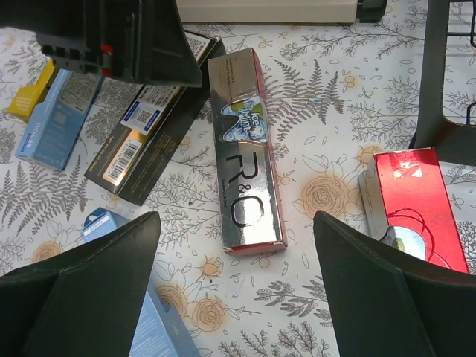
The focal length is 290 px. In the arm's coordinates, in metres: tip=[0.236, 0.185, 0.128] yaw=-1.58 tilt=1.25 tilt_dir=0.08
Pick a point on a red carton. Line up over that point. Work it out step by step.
Red carton: at (413, 201)
Going straight down, the gripper lands at: (261, 242)
Error right in the image: about 0.105 m
Error up in the image: about 0.023 m
Image right, in the arm's axes = (cos(yaw), sin(yaw)) = (cos(-1.58), sin(-1.58)) = (-0.009, -1.000)
Image up, in the arm's axes = (-sin(yaw), cos(yaw)) = (1.000, -0.009)
Move = error right * image right + error up * image up = 0.105 * (-0.009, -1.000) + 0.023 * (1.000, -0.009) = (0.022, -0.105) m
Goal = tip + move = (0.236, 0.185) + (0.022, -0.105) = (0.258, 0.080) m
Length of the move = sqrt(0.022^2 + (-0.105)^2) = 0.107 m
Lined up before the move (within 0.02 m)? 0.107 >= 0.02, so no
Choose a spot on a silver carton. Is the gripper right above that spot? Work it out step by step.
Silver carton: at (245, 155)
Going straight down, the gripper lands at: (261, 242)
Error right in the image: about -0.012 m
Error up in the image: about 0.071 m
Image right, in the arm's axes = (cos(yaw), sin(yaw)) = (cos(-1.58), sin(-1.58)) = (-0.009, -1.000)
Image up, in the arm's axes = (-sin(yaw), cos(yaw)) = (1.000, -0.009)
Move = error right * image right + error up * image up = -0.012 * (-0.009, -1.000) + 0.071 * (1.000, -0.009) = (0.071, 0.011) m
Goal = tip + move = (0.236, 0.185) + (0.071, 0.011) = (0.307, 0.196) m
Length of the move = sqrt(0.071^2 + 0.011^2) = 0.072 m
Lined up (within 0.02 m)? 0.072 >= 0.02, so no
